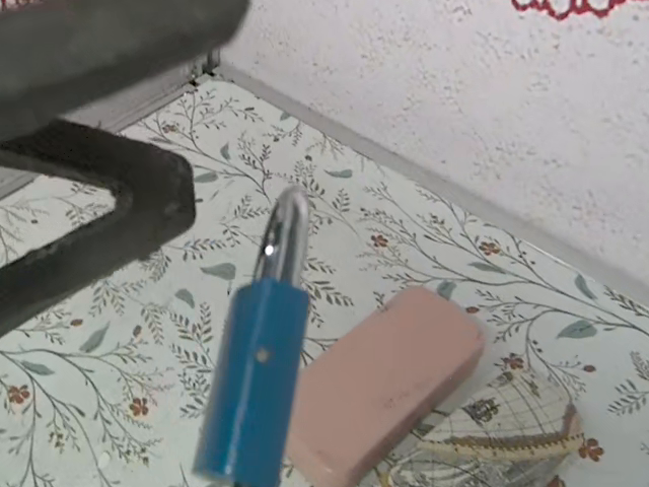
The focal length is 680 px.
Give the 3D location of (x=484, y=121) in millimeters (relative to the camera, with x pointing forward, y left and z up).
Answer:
(658, -143, 111)

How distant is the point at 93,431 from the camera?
0.474 m

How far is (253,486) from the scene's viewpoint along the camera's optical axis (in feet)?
0.286

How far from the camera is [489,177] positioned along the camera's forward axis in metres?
0.686

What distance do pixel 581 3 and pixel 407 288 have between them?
0.249m

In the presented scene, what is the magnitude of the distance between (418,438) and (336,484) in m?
0.074

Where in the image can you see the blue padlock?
(248, 390)

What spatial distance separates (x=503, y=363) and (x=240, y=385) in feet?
1.575

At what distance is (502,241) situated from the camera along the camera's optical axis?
635mm

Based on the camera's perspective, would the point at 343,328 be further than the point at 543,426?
Yes

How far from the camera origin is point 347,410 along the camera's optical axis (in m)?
0.469

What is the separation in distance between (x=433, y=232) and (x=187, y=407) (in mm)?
269

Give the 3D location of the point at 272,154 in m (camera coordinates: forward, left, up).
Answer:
(0.700, 0.058, 0.088)

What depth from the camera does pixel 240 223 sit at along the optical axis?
625 millimetres

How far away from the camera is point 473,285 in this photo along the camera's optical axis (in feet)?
1.952

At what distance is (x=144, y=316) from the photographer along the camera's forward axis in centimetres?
54.6
